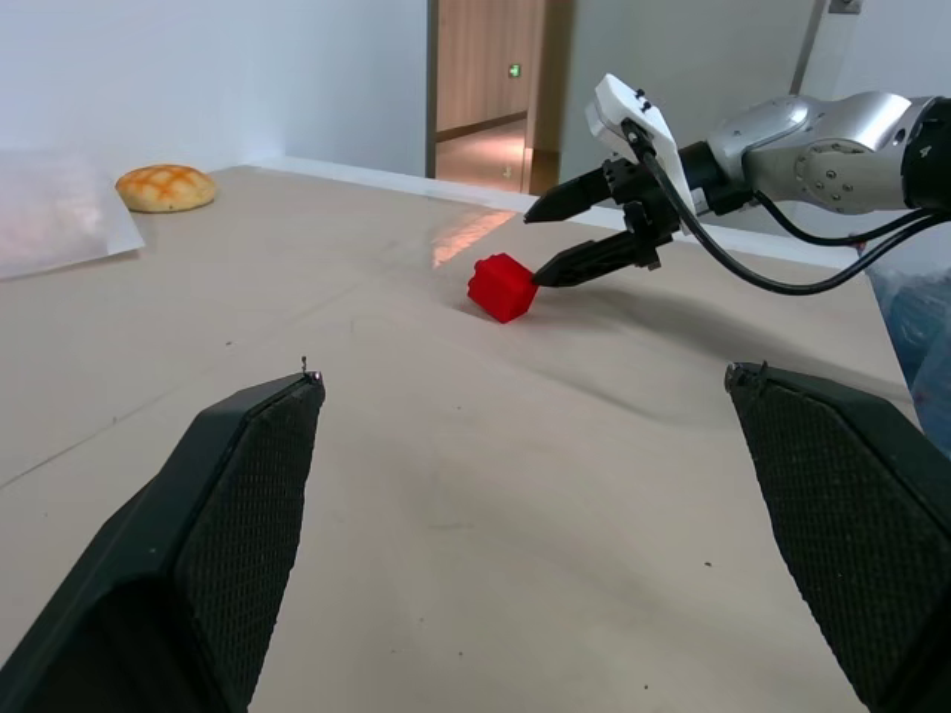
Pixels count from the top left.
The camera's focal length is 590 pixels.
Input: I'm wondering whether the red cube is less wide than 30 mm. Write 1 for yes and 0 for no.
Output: 0
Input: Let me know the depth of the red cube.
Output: Approximately 413 mm
